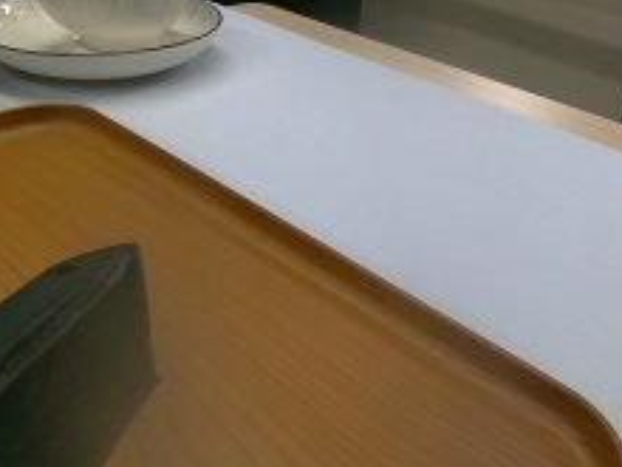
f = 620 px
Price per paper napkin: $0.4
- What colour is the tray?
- Orange-brown
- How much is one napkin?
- One paper napkin costs $0.4.
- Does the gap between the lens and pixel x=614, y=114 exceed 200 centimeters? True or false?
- false
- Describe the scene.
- A brown wood-grain tray with a raised rim sits on a pale table surface with a light wooden edge. Part of a white dish with a dark rim is at the top left, with more pale dishware on it. A dark, angular object, probably part of the gripper, juts in at the lower left.
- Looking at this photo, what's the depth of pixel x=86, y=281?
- 7.9 centimeters
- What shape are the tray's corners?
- The tray's corners are rounded.
